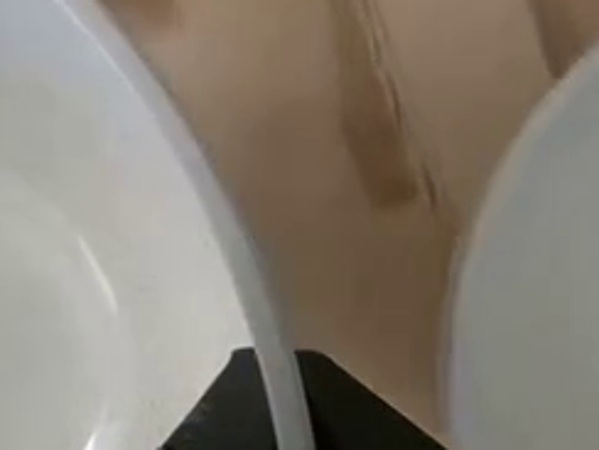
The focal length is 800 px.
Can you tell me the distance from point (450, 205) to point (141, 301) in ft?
0.365

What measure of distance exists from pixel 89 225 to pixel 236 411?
62 mm

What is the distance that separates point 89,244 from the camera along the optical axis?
13.7 cm

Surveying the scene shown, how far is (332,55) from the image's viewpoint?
0.715 ft

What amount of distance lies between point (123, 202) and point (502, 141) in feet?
0.418

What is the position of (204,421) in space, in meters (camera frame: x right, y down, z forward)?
(-0.010, 0.020, 0.081)

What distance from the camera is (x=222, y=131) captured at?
21.4 cm

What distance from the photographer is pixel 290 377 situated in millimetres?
86

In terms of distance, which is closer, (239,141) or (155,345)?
(155,345)

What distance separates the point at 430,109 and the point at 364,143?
20mm

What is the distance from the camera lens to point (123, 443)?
0.138 meters

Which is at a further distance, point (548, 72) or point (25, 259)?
point (548, 72)

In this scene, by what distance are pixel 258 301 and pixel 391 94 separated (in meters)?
0.143

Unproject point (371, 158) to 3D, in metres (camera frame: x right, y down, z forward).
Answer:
(0.019, -0.018, 0.218)

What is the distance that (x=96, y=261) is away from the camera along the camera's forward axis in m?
0.137

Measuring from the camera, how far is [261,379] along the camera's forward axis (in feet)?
0.304

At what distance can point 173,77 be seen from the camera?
0.214 meters

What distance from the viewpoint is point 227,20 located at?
216 mm

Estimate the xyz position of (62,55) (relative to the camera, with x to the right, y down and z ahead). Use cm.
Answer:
(-3.5, -2.5, 11.5)
